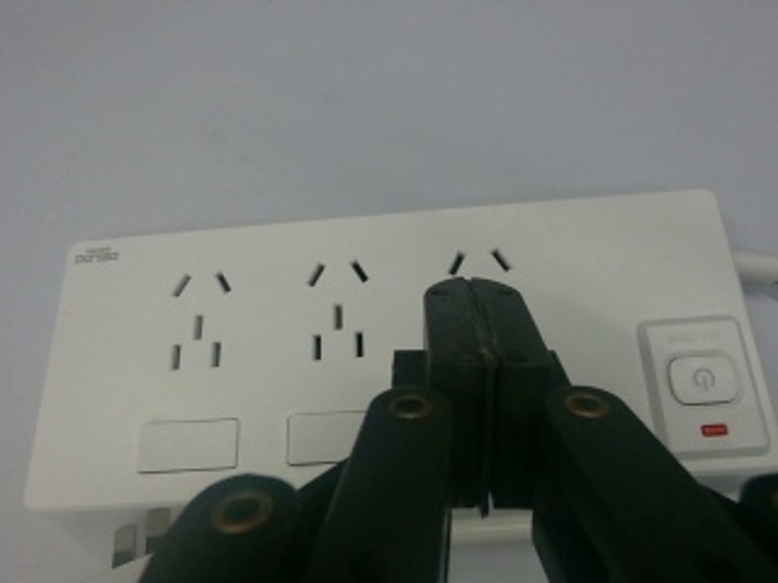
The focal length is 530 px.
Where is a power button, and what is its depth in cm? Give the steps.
Location: (701, 375)
Opposite edges: (669, 378), (737, 378)
Apparent size = 737 - 669 = 68 px
True size ~ 1.8 cm
Distance = focal length * true size / apparent size = 530 * 1.8 / 68 = 14.0 cm
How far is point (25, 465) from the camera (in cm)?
17.9
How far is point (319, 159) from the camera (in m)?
0.210
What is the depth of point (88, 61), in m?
0.237
